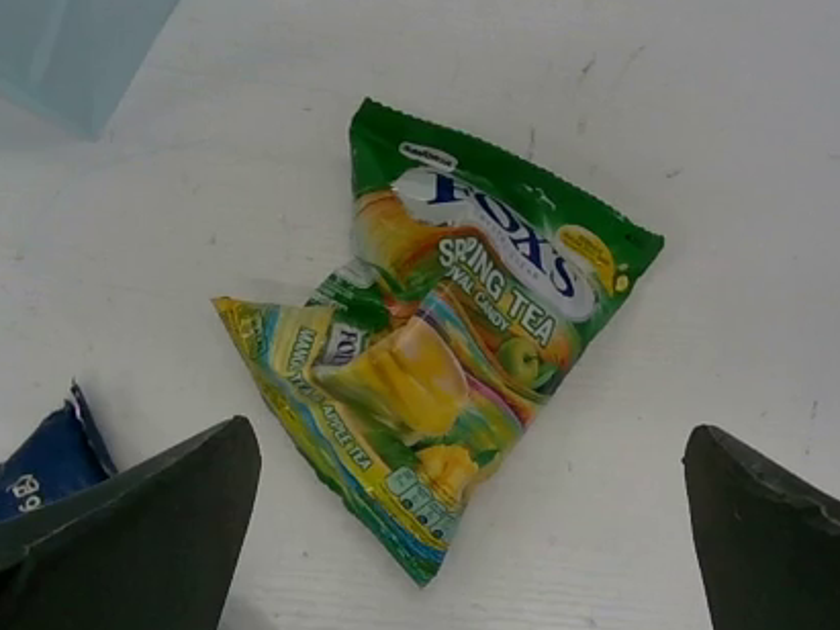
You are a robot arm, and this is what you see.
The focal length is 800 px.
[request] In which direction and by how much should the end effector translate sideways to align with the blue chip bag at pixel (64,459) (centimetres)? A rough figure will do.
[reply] left 16
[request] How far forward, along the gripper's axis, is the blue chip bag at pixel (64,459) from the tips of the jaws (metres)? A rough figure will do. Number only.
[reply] 0.07
